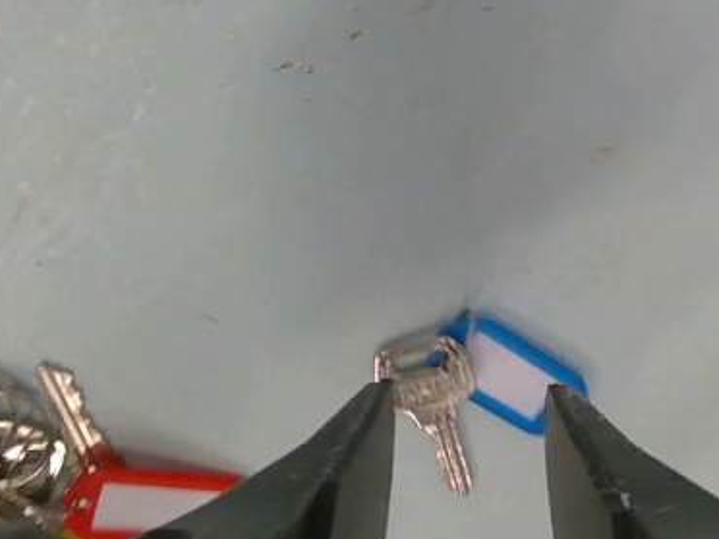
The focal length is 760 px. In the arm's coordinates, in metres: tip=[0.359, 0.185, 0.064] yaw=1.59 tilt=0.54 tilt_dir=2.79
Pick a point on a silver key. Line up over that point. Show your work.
Silver key: at (430, 393)
Going straight down, the gripper lands at: (430, 308)
Error right in the image ~ 0.000 m
Error up in the image ~ -0.025 m
Image right, in the arm's axes = (cos(yaw), sin(yaw)) = (cos(1.59), sin(1.59)) = (-0.019, 1.000)
Image up, in the arm's axes = (-sin(yaw), cos(yaw)) = (-1.000, -0.019)
Move = error right * image right + error up * image up = 0.000 * (-0.019, 1.000) + (-0.025) * (-1.000, -0.019) = (0.025, 0.000) m
Goal = tip + move = (0.359, 0.185) + (0.025, 0.000) = (0.384, 0.185) m
Distance to move = sqrt(0.025**2 + 0.000**2) = 0.025 m
Lined up to begin with (within 0.02 m)? 0.025 >= 0.02, so no
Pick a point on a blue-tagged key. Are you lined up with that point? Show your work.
Blue-tagged key: at (515, 371)
Going straight down, the gripper lands at: (430, 308)
Error right in the image ~ 0.023 m
Error up in the image ~ -0.020 m
Image right, in the arm's axes = (cos(yaw), sin(yaw)) = (cos(1.59), sin(1.59)) = (-0.019, 1.000)
Image up, in the arm's axes = (-sin(yaw), cos(yaw)) = (-1.000, -0.019)
Move = error right * image right + error up * image up = 0.023 * (-0.019, 1.000) + (-0.020) * (-1.000, -0.019) = (0.020, 0.023) m
Goal = tip + move = (0.359, 0.185) + (0.020, 0.023) = (0.379, 0.208) m
Distance to move = sqrt(0.020**2 + 0.023**2) = 0.030 m
Lined up (within 0.02 m)? 0.030 >= 0.02, so no
